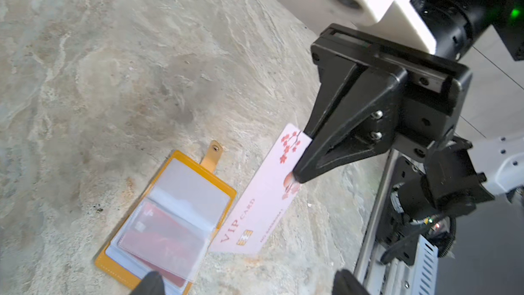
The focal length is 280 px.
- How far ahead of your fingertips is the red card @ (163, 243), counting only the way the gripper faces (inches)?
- 7.1 in
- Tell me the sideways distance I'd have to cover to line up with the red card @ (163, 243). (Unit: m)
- left by 0.095 m
